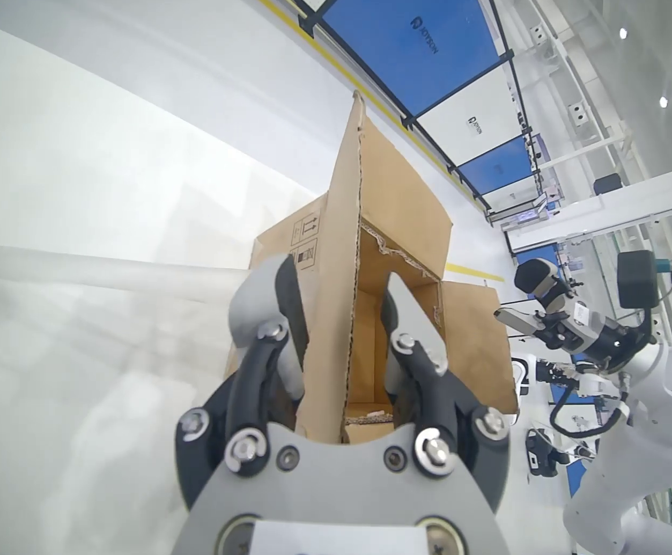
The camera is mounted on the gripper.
Query: Can you measure point 81,254 to point 392,80? [m] Roughly is fine. Tell me briefly.
Result: Roughly 2.8 meters.
Query: Quick one: depth of point 478,85? [m] Roughly is fine. Answer in a sentence.
Result: The depth is 2.4 meters.
Query: Depth to point 352,0, please. [m] Roughly is fine. Tell me briefly.
Result: 1.6 meters.
Query: Along the camera's viewing axis, how much farther is point 250,36 than point 102,151? [m] Roughly is fine. Answer in a sentence.
Result: Point 250,36 is 1.1 meters farther back.
